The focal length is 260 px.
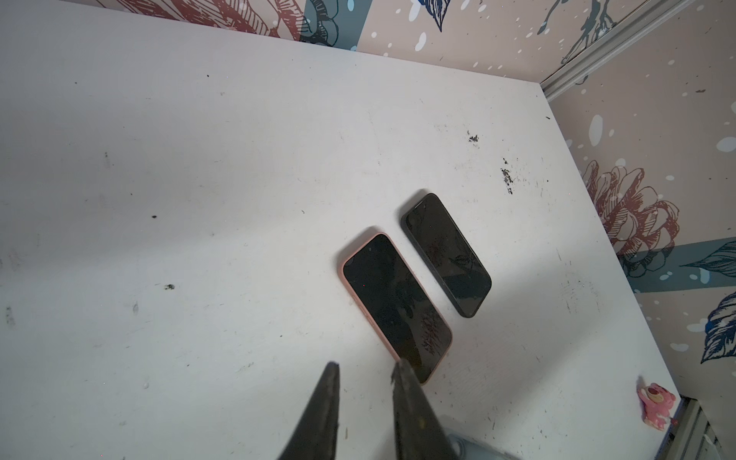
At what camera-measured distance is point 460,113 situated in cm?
45.6

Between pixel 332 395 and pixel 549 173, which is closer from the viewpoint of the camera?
pixel 332 395

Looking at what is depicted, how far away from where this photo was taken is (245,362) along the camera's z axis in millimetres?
215

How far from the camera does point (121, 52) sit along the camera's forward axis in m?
0.24

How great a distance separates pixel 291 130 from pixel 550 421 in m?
0.48

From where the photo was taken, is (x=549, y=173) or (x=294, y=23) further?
(x=549, y=173)

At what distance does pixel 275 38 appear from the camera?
32.3 cm

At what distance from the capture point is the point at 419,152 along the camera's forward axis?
14.99 inches

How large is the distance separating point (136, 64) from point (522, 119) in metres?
0.63

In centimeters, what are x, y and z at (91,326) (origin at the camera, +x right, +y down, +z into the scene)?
(-19.3, 6.7, 18.2)

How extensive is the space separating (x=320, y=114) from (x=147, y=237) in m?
0.21

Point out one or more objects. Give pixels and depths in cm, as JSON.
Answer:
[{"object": "salmon-cased phone", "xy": [396, 307], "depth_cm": 28.0}, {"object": "dark phone", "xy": [446, 255], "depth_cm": 33.5}]

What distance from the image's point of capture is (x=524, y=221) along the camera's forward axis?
449mm

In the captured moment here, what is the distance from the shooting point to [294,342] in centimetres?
23.6

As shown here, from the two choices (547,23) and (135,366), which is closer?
(135,366)

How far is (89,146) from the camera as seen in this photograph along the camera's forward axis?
210mm

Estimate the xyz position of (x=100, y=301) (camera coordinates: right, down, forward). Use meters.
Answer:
(-0.193, 0.053, 0.187)

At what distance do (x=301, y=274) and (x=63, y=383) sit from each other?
0.550 ft
